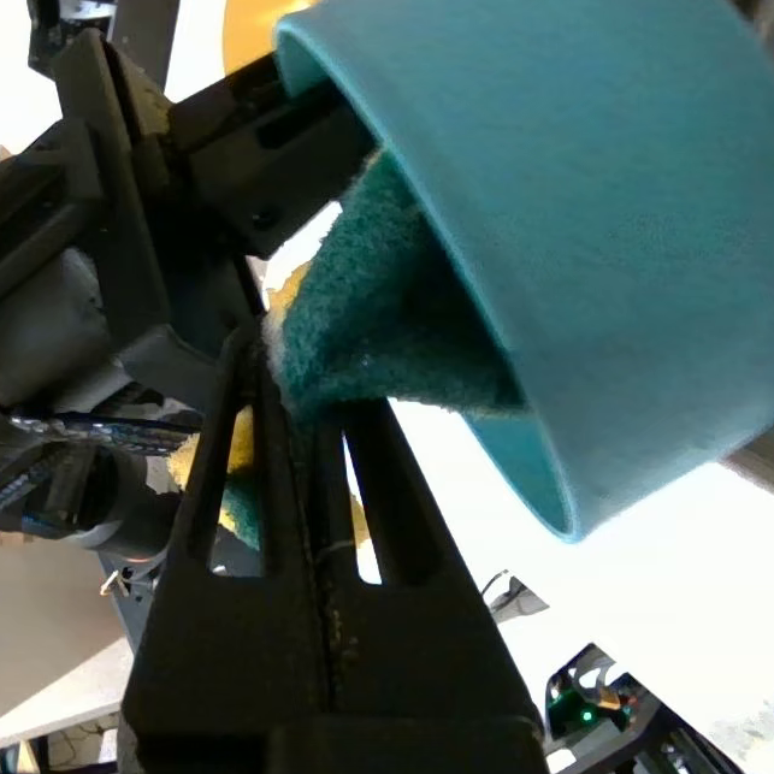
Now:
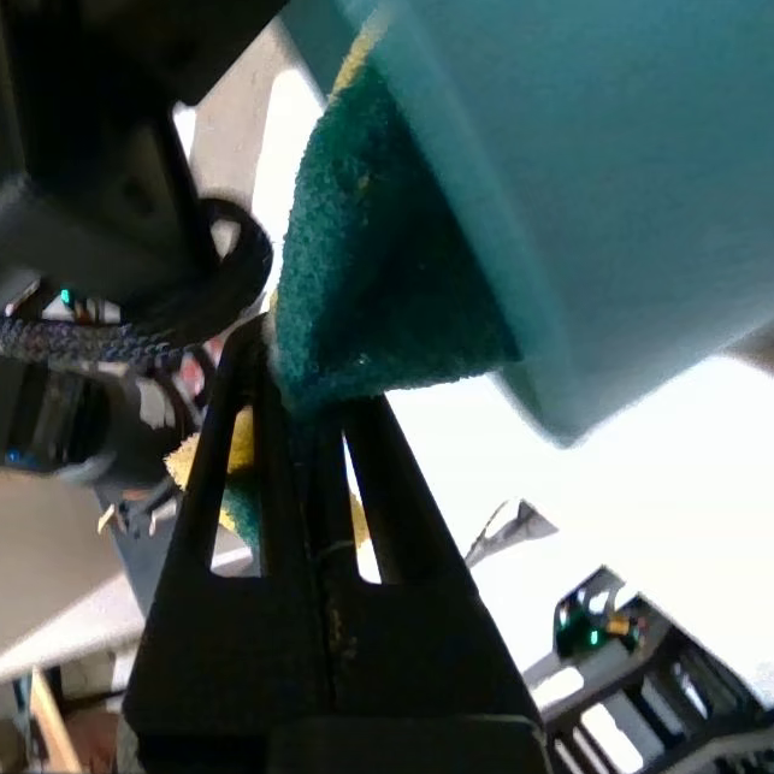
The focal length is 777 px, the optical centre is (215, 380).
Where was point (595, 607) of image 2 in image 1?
[586, 683]
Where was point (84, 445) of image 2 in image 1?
[93, 512]
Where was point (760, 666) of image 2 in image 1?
[715, 723]
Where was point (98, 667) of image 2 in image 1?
[86, 740]
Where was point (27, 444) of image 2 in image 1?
[40, 509]
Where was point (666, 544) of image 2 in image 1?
[629, 610]
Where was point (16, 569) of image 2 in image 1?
[9, 636]
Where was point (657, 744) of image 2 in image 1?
out of view
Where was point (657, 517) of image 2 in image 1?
[621, 584]
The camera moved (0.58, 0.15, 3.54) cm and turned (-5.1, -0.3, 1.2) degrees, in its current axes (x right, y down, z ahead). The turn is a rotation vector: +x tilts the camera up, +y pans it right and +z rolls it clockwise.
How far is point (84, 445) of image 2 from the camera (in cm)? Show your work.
Same point in image 1: (93, 512)
Lens distortion: small
Corrected for the turn = (93, 512) rotated by (5.1, 0.3, -1.2) degrees = (101, 444)
Parallax in x = 101 - 84 = 17 px
Pixels from centre = 101 - 215 = -114 px
Depth = (focal length × move right - pixels from centre × move ahead) / parallax = (777 × 0.58 - (-114) × 3.54) / 17 = (450.66 - (-403.56)) / 17 = 854.22 / 17 = 50.2 cm
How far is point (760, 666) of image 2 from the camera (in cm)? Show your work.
Same point in image 1: (715, 723)
Lens distortion: too large to triangulate
Depth by eye ≈ 25.8 cm
